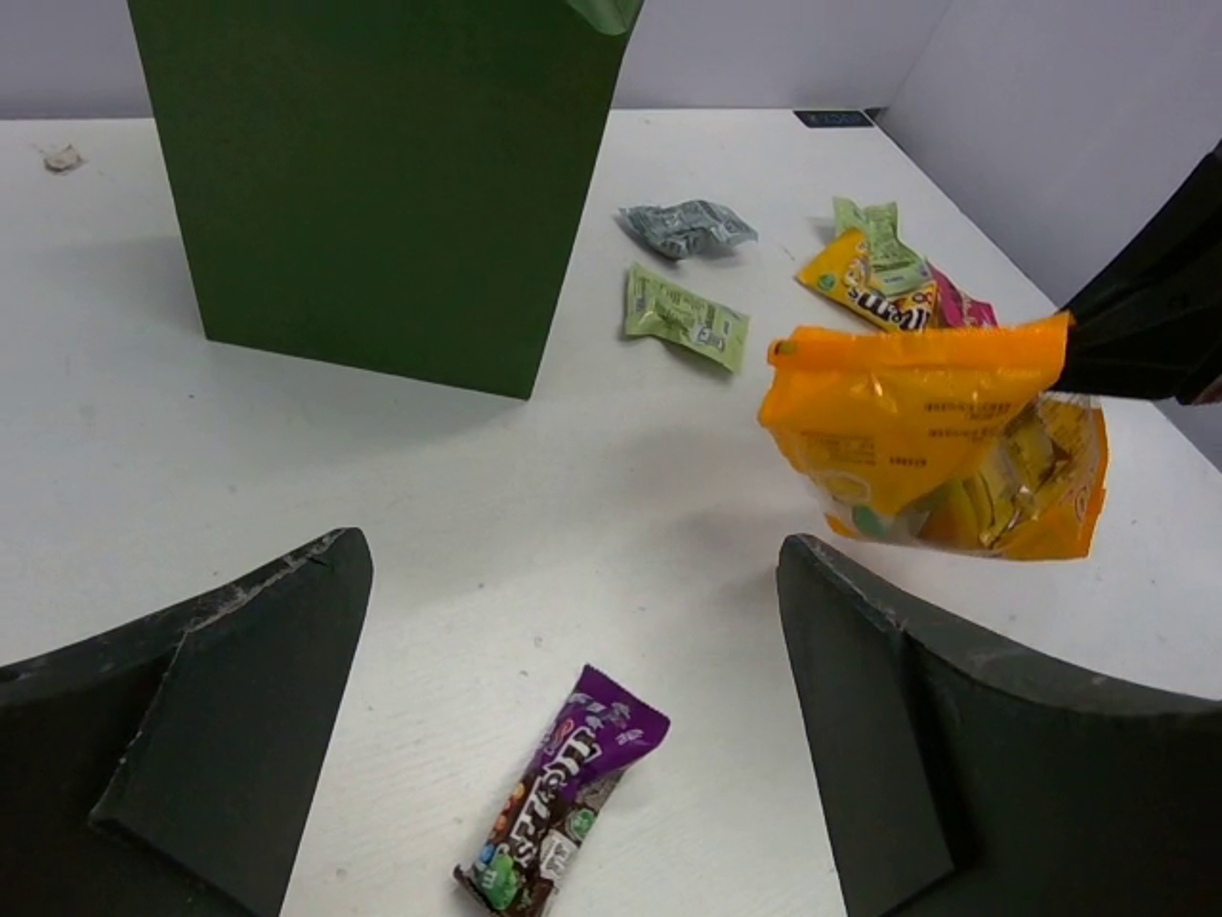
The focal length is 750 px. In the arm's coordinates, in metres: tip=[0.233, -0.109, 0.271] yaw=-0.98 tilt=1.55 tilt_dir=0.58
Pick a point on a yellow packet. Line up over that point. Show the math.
Yellow packet: pixel (930, 438)
Where the gripper would land: (440, 836)
Offset right in the picture ≈ 0.184 m
Offset up in the picture ≈ 0.140 m
Picture right, in the arm's axes = (cos(yaw), sin(yaw)) = (cos(-0.98), sin(-0.98)) = (0.557, -0.830)
Picture up, in the arm's axes = (-sin(yaw), cos(yaw)) = (0.830, 0.557)
Move = offset right × picture right + offset up × picture up = 0.184 × (0.557, -0.830) + 0.140 × (0.830, 0.557) = (0.219, -0.075) m
New position = tip + move = (0.233, -0.109) + (0.219, -0.075) = (0.452, -0.184) m
Length of the move = √(0.219² + (-0.075)²) = 0.231 m
Already lined up (within 0.02 m)? 0.231 ≥ 0.02, so no
